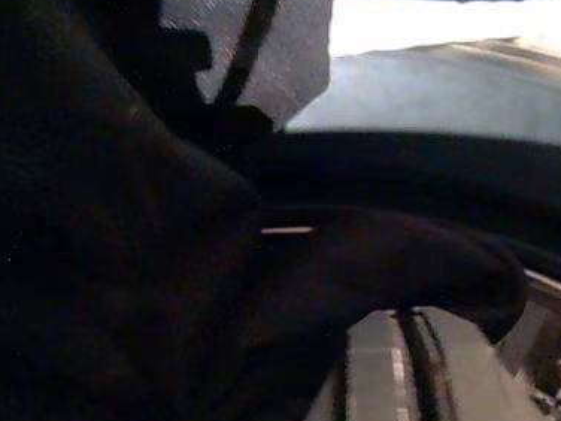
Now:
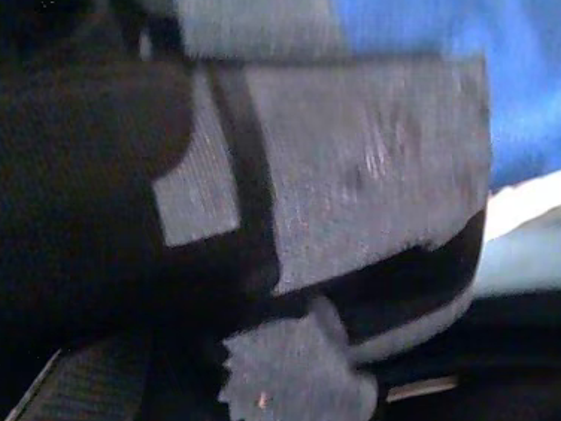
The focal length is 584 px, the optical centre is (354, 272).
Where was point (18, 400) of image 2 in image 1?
on the gripper
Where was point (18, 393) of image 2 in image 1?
on the gripper
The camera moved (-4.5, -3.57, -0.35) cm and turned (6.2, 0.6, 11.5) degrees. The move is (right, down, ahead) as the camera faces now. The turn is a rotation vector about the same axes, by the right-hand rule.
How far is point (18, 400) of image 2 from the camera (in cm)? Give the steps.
Same point in image 1: it moves with the camera, so can't triangulate
Depth by eye: about 6.4 cm
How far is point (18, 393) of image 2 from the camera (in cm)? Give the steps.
Same point in image 1: it moves with the camera, so can't triangulate
Depth by eye: about 6.5 cm
